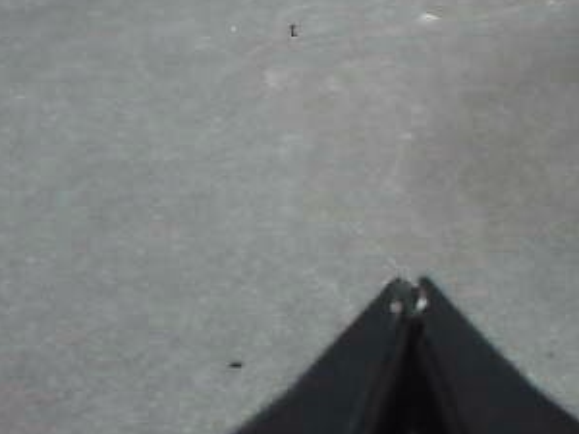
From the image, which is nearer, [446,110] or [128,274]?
[128,274]

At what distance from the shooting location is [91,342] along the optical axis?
1.009 ft

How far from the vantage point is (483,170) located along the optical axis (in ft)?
1.20

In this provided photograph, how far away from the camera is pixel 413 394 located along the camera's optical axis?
0.379ft

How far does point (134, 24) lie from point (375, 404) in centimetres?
44.2

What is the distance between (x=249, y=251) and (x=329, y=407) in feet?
0.80

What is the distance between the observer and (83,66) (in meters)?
0.47

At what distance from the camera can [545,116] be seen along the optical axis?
1.293 ft

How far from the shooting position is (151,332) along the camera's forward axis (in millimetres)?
309

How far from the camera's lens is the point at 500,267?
31.6 centimetres

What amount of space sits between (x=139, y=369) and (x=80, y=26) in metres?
0.28

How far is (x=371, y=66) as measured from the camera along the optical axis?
0.45 meters

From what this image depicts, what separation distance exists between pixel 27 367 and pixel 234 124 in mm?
152

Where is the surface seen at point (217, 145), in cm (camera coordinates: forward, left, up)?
(39.8, 3.2, 3.2)

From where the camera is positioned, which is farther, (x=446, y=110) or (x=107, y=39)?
(x=107, y=39)

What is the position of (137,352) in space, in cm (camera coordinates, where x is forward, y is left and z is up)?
(30.2, 4.8, -4.3)

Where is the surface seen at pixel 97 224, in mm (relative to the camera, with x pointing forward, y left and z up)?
(359, 74, -2)

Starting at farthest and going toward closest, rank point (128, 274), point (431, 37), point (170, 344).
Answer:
point (431, 37) → point (128, 274) → point (170, 344)

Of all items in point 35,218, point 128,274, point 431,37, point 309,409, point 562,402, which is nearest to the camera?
point 309,409

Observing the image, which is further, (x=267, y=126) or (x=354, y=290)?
(x=267, y=126)

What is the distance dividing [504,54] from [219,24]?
164 millimetres

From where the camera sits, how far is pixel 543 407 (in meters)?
0.09

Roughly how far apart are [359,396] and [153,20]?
44.5 cm
